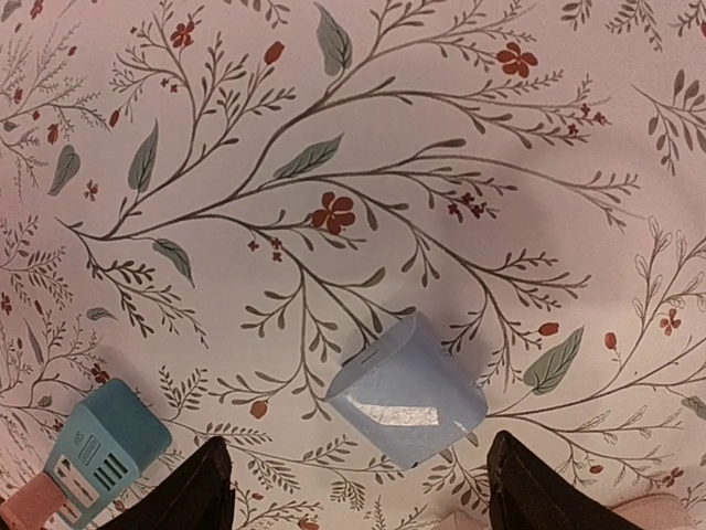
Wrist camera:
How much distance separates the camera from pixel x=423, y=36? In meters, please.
roughly 0.120 meters
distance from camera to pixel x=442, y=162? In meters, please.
roughly 0.128 meters
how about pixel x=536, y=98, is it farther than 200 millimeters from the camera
no
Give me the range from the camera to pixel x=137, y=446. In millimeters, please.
roughly 149 millimeters
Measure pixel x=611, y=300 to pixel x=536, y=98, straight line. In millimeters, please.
roughly 84 millimeters
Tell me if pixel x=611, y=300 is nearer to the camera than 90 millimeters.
no
